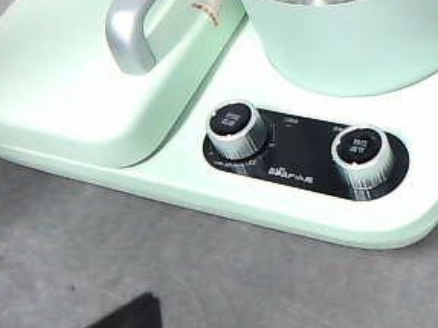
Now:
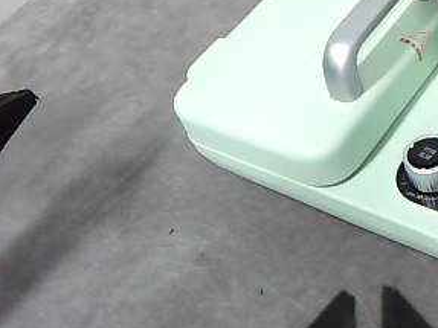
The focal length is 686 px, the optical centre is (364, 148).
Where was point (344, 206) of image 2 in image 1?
[151, 185]
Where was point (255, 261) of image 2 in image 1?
[63, 257]
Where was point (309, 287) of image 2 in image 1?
[125, 275]
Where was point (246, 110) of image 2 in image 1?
[28, 95]
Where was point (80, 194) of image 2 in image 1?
out of view
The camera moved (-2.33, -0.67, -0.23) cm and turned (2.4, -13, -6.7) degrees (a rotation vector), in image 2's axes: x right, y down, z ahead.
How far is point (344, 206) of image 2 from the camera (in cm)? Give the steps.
Same point in image 1: (151, 185)
Lens distortion: small
With the camera's turn undone = (151, 185) rotated by (-2.4, 13, 6.7) degrees = (308, 196)
Shift in x = 308 - 344 = -36 px
Pixels from centre = 308 - 364 = -56 px
Depth = (focal length * move right - pixels from centre * move ahead) / shift = (686 * (-2.33) - (-56) * (-0.23)) / (-36) = (-1598.38 - 12.88) / (-36) = -1611.26 / (-36) = 44.8 cm
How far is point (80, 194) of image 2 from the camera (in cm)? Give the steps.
Same point in image 1: out of view, so can't triangulate
Depth: about 61.4 cm
